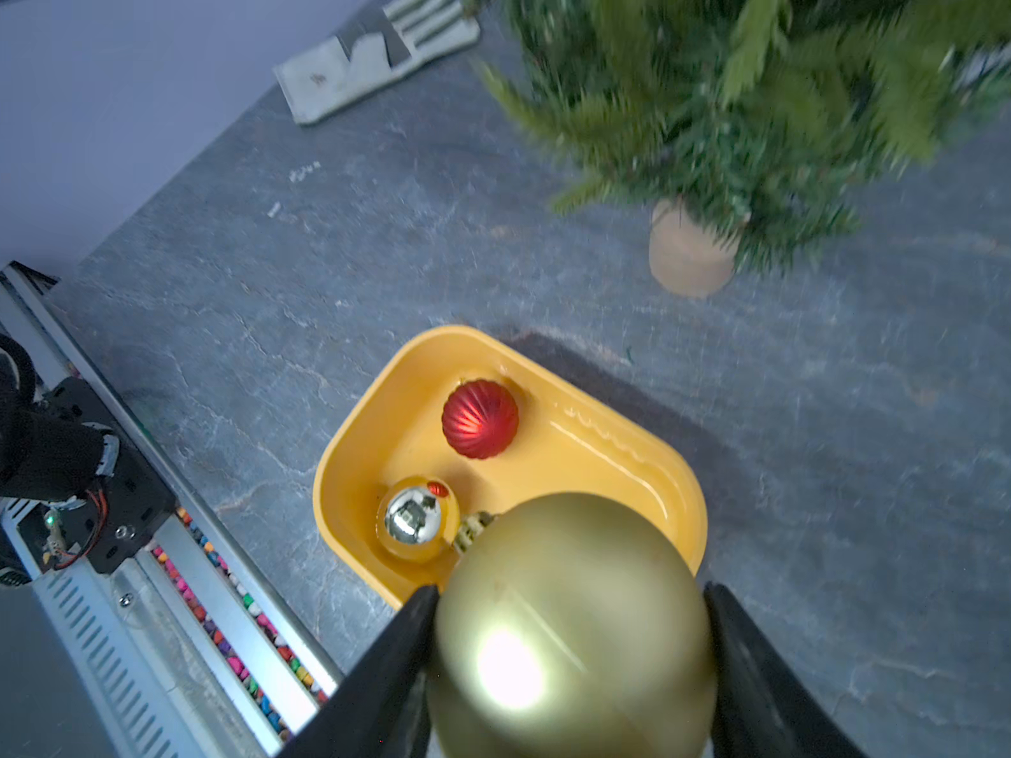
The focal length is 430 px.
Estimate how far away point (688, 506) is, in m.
0.261
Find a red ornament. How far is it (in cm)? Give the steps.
Pixel: (482, 409)
Edges: (442, 419), (518, 419)
Size in the image = 518 - 442 = 76 px
True size ≈ 5.5 cm
Depth = focal length * true size / size in the image = 430 * 5.5 / 76 = 31.1 cm
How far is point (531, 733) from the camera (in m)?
0.064
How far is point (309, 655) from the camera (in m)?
0.316
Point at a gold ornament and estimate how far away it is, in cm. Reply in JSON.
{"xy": [571, 669], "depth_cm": 6.6}
